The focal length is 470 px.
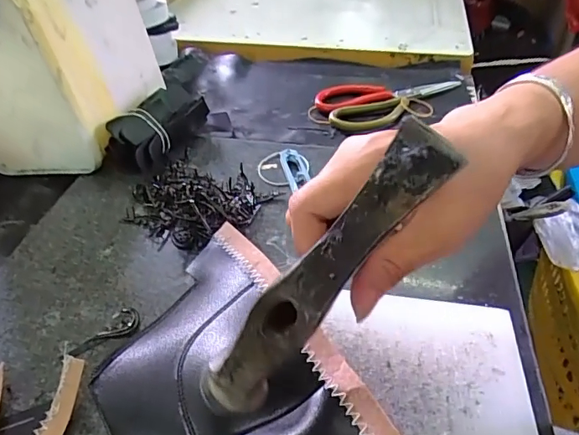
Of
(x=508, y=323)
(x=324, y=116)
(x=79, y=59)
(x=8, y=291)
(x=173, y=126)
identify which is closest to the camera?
(x=508, y=323)

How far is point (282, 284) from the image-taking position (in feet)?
0.54

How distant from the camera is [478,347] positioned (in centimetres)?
28.2

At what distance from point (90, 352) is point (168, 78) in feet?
1.60

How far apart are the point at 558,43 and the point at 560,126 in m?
1.77

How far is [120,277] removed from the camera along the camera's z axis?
0.36 metres

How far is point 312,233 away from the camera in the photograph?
8.60 inches

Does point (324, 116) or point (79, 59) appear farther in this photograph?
point (324, 116)

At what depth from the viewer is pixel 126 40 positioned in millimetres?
500

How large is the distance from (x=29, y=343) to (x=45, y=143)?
25.2cm

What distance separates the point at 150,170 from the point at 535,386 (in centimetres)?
36.2

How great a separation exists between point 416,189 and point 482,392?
16.0 centimetres

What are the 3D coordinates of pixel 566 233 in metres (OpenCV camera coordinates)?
(0.307, 0.018, 0.529)

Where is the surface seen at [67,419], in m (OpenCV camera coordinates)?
(-0.129, 0.117, 0.268)

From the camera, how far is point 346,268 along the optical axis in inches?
6.40

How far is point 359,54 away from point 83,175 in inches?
17.56

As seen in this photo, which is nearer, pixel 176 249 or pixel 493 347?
pixel 493 347

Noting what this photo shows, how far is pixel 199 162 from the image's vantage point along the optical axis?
1.600 ft

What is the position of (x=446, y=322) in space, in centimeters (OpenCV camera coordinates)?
(9.7, 6.5, 29.5)

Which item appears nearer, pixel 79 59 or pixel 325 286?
pixel 325 286

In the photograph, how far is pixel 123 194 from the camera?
0.44m

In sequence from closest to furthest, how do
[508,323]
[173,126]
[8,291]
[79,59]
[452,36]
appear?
[508,323]
[8,291]
[79,59]
[173,126]
[452,36]

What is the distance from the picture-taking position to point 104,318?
33.3 cm
